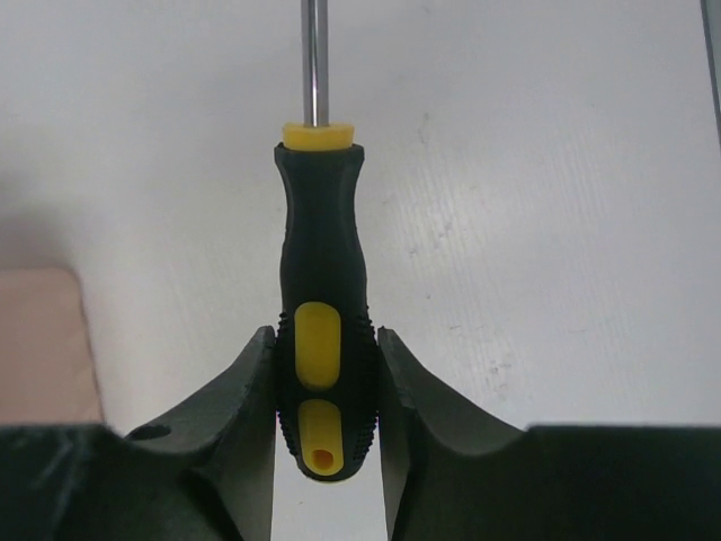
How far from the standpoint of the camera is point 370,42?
33.2cm

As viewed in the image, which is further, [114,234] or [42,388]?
[114,234]

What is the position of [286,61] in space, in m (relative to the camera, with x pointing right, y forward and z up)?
(-0.051, 0.334, 0.144)

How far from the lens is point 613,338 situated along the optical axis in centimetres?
37.4

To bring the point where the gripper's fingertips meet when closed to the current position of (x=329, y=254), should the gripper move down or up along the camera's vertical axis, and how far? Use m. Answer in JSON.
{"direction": "up", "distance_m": 0.023}

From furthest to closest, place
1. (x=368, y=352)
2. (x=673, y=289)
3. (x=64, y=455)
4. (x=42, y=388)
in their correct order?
(x=673, y=289)
(x=42, y=388)
(x=368, y=352)
(x=64, y=455)

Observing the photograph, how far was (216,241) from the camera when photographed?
0.359 m

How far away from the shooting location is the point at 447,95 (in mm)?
339

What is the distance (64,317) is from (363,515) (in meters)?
0.283

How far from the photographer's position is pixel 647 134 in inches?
13.58

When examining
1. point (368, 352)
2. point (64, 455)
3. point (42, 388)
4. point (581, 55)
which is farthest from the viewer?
point (581, 55)

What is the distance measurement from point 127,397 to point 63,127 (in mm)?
213

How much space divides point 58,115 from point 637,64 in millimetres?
407

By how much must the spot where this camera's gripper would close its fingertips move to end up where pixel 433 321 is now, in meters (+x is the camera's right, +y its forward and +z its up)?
(0.064, 0.223, -0.020)

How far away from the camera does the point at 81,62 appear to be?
33.4 cm

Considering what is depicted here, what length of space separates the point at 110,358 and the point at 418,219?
266 mm

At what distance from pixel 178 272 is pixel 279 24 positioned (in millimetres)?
192

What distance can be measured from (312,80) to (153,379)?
329 millimetres

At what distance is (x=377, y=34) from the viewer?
0.331 meters

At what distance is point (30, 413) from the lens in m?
0.281

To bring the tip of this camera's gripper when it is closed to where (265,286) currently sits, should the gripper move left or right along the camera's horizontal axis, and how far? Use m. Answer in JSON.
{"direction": "left", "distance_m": 0.063}

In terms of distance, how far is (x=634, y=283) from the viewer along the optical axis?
1.200 feet

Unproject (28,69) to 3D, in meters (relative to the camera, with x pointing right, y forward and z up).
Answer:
(-0.238, 0.335, 0.144)

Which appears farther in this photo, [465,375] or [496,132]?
[465,375]

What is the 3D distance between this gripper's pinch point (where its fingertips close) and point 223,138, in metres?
0.243

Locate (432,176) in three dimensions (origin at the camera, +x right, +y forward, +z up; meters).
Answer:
(0.050, 0.350, 0.067)

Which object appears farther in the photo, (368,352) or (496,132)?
(496,132)
